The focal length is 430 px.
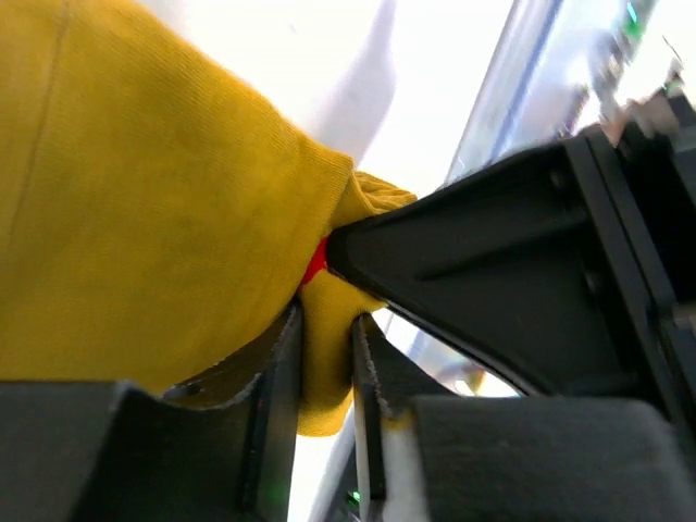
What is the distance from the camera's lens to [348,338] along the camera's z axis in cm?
13.9

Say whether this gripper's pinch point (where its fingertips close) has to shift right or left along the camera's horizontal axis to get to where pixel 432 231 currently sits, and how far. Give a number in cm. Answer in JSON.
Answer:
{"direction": "right", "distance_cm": 3.2}

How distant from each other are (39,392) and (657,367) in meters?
0.104

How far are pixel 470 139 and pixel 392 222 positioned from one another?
0.499ft

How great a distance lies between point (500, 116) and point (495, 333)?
22.6 centimetres

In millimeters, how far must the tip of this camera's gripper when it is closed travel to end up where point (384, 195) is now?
48

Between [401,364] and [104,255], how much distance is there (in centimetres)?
6.7

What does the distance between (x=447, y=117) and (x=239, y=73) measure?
0.478 ft

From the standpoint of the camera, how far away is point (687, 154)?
90mm

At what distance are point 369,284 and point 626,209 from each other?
70mm

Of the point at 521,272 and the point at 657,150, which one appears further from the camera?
the point at 521,272

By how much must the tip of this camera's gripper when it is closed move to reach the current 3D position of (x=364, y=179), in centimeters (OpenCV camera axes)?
(1.3, -4.9, 0.8)

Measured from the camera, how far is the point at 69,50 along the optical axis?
6.7 centimetres

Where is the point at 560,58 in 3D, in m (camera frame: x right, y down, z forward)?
(0.197, -0.189, 0.387)

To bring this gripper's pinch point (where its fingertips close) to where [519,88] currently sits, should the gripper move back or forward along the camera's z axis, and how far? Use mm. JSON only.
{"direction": "forward", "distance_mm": 150}

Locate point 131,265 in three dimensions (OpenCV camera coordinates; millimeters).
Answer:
(-47, 0, 93)

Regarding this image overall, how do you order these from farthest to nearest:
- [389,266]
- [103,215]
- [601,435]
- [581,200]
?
[389,266] > [581,200] > [103,215] > [601,435]

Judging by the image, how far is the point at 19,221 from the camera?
0.071m

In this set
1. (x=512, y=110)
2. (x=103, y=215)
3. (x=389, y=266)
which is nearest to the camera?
(x=103, y=215)

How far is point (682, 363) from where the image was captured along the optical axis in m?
0.083

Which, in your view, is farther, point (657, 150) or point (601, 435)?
point (657, 150)

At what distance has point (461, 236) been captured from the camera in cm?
12.6

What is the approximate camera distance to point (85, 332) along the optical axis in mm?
91

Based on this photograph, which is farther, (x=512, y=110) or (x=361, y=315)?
(x=512, y=110)

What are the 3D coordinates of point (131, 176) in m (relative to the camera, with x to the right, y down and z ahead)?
(-0.043, -0.018, 0.085)

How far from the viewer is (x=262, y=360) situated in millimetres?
96

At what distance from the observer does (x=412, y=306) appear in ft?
0.409
